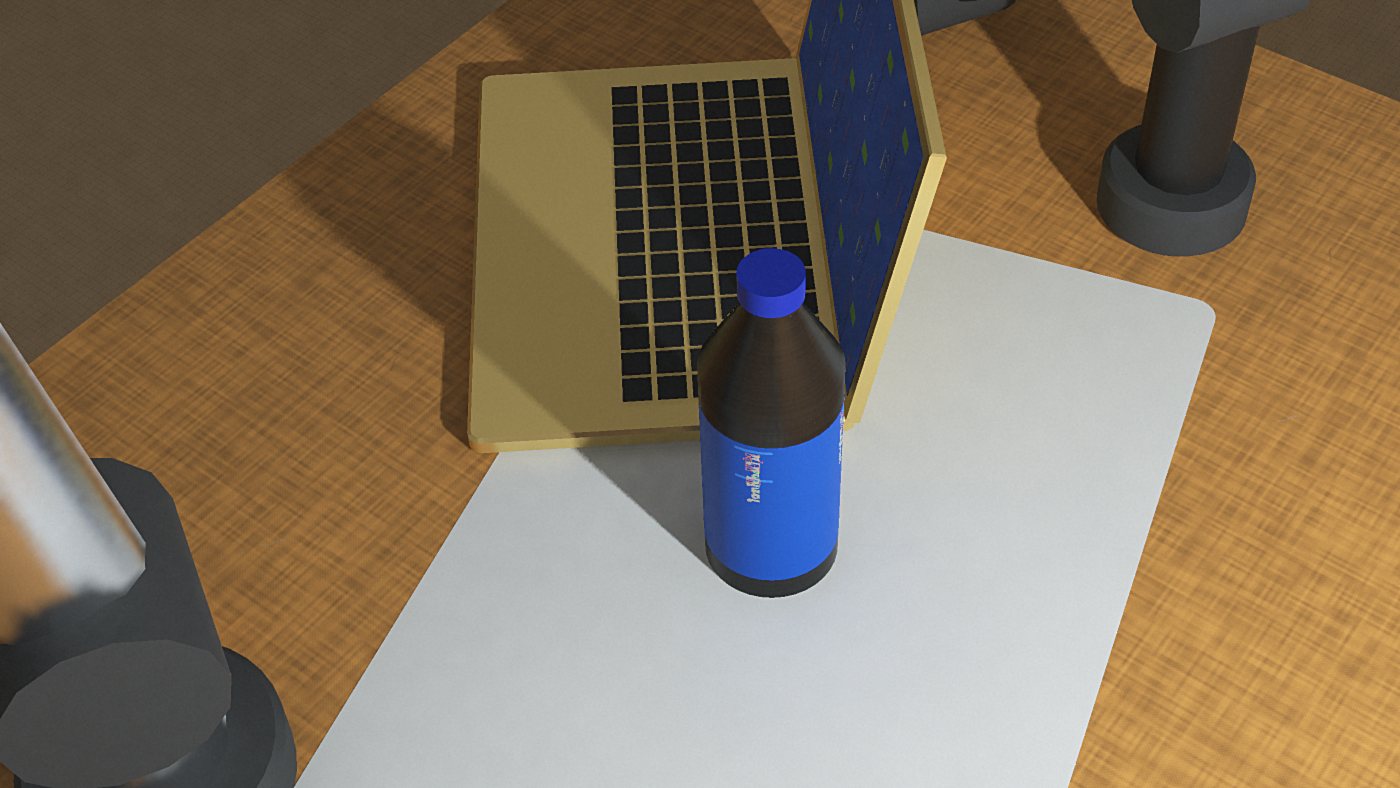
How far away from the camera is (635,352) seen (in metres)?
1.046

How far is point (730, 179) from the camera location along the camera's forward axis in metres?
1.137

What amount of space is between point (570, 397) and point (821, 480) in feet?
0.615

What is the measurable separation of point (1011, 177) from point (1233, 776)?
0.415m

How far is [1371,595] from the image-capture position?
0.941 meters

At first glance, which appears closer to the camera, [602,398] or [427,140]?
[602,398]

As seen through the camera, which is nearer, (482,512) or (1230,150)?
(482,512)

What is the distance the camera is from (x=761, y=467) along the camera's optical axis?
874 millimetres

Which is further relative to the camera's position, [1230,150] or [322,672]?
[1230,150]

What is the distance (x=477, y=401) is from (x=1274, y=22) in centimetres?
175.3

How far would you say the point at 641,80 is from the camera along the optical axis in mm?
1202

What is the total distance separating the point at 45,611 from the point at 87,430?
0.333m

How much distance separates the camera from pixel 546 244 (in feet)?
3.628

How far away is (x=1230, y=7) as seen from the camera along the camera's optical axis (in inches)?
38.28

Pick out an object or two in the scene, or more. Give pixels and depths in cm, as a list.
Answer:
- laptop (673, 213): 111.9 cm

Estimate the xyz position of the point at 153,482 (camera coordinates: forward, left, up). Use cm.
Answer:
(81.2, 23.3, -3.8)

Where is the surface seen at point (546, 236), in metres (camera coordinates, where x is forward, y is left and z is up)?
(1.110, 0.090, 0.092)

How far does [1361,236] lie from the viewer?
3.635ft
